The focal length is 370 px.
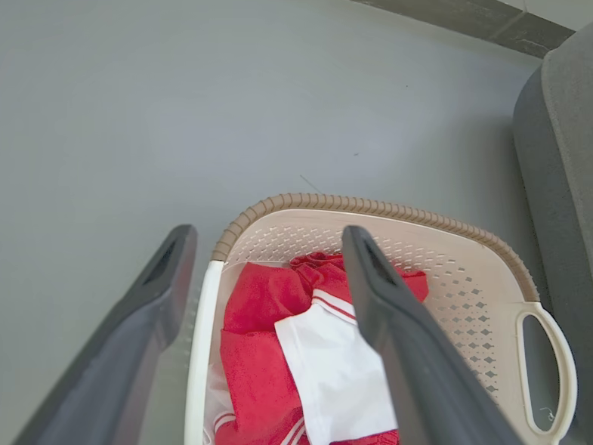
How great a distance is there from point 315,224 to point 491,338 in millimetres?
186

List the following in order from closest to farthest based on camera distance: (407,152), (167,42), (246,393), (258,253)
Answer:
(246,393) → (258,253) → (167,42) → (407,152)

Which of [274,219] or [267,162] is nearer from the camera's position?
[274,219]

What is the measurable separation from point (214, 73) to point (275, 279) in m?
0.258

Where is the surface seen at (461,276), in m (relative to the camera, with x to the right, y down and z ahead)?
(0.146, 0.048, 0.347)

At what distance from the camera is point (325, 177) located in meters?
0.450

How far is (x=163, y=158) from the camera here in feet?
1.195

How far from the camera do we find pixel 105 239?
322 millimetres

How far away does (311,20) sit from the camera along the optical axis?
0.502m

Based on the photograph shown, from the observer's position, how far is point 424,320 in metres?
0.081

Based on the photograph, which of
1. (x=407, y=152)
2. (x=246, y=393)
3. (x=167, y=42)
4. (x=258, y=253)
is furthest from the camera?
(x=407, y=152)

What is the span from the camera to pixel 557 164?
445mm

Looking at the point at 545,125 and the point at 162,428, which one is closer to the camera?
the point at 162,428

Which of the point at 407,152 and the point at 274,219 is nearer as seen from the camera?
the point at 274,219

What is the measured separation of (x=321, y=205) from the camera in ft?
0.886

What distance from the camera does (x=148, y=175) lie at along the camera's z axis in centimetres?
35.4

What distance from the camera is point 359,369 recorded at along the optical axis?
30.1cm

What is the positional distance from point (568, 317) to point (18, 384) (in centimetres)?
54.7

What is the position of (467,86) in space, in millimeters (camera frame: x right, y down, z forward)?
(271, -218, 617)

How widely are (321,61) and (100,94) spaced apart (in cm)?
28.3

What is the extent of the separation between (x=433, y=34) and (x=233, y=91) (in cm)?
38.2

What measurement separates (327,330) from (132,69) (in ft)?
1.066

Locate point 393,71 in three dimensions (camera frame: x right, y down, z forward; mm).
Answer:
(140, -220, 550)
